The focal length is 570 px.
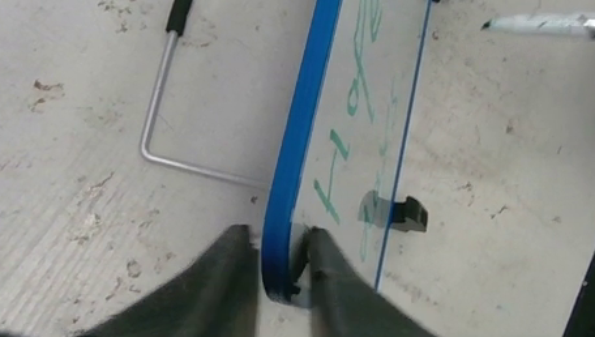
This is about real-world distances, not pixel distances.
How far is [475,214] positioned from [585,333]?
0.110m

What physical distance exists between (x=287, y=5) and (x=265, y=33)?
25 mm

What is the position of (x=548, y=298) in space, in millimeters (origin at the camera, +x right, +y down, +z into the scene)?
(167, 86, 371)

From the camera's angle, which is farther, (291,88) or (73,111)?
(291,88)

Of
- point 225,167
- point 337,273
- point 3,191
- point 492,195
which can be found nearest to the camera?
point 337,273

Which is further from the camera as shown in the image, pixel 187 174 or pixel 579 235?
pixel 579 235

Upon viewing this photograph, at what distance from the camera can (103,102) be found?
0.311 metres

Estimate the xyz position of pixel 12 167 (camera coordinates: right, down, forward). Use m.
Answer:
(-0.148, 0.000, 0.292)

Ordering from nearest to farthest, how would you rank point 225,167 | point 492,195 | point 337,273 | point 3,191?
point 337,273 → point 3,191 → point 225,167 → point 492,195

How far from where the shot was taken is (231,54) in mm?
338

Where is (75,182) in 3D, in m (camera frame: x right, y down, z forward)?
(-0.118, 0.007, 0.299)

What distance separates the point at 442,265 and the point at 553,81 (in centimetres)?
16.4

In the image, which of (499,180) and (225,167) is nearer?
(225,167)

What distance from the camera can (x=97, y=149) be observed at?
0.306 metres

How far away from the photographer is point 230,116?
0.331 m

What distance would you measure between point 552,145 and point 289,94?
0.637ft

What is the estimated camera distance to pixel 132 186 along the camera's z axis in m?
0.308

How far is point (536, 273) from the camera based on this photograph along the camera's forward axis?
373 millimetres

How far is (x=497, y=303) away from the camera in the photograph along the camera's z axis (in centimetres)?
36.0

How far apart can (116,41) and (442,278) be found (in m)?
0.241

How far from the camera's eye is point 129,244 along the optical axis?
301mm

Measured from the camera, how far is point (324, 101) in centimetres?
13.3

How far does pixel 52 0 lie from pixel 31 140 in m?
0.080
